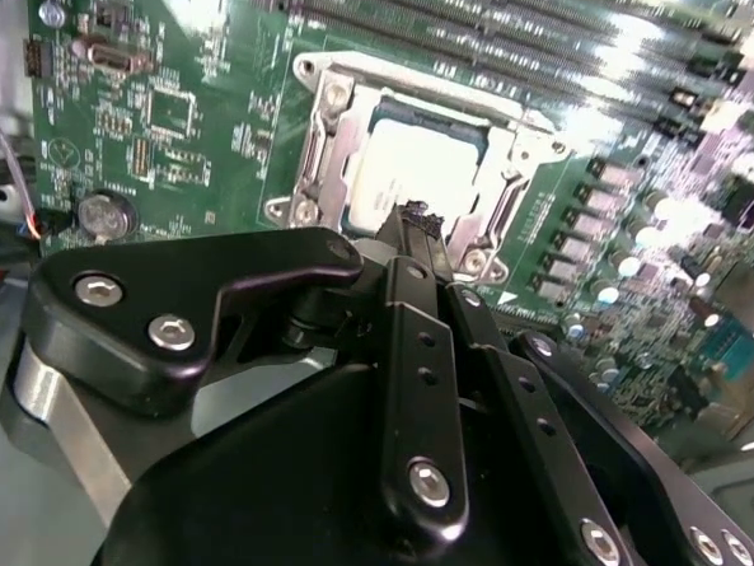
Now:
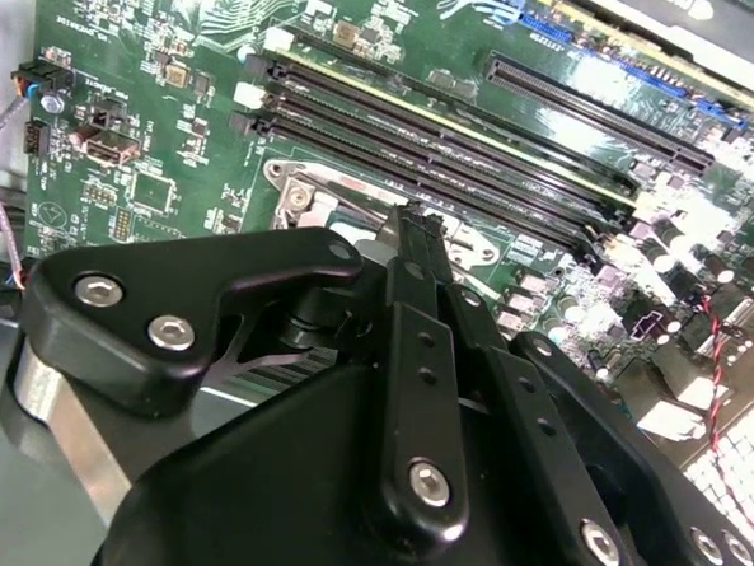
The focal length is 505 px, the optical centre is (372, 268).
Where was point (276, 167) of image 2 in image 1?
[307, 64]
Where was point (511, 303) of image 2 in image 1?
[590, 203]
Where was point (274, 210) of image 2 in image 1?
[308, 116]
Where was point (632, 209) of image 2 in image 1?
[738, 57]
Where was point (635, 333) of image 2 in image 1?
[742, 224]
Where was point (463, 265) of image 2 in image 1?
[531, 162]
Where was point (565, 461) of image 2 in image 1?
on the gripper
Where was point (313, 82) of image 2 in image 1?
out of view
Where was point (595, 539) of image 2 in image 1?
on the gripper
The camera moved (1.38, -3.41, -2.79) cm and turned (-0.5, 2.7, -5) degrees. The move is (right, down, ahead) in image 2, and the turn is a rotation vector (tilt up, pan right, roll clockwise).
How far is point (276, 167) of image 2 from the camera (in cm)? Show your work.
Same point in image 1: (307, 64)
Lens distortion: small
With the camera's turn undone = (307, 64) rotated by (0.5, -2.7, 5) degrees = (301, 52)
Disparity in y = 52 - 167 = -115 px
Pixels from centre = 52 - 268 = -216 px
Depth = (focal length * move down - pixels from centre * move ahead) / disparity = (505 * (-3.41) - (-216) * (-2.79)) / (-115) = (-1722.05 - 602.64) / (-115) = -2324.69 / (-115) = 20.2 cm
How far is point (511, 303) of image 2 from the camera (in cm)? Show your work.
Same point in image 1: (590, 203)
Lens distortion: small
With the camera's turn undone = (590, 203) rotated by (0.5, -2.7, 5) degrees = (567, 218)
Disparity in y = 218 - 303 = -85 px
Pixels from centre = 218 - 268 = -50 px
Depth = (focal length * move down - pixels from centre * move ahead) / disparity = (505 * (-3.41) - (-50) * (-2.79)) / (-85) = (-1722.05 - 139.5) / (-85) = -1861.55 / (-85) = 21.9 cm
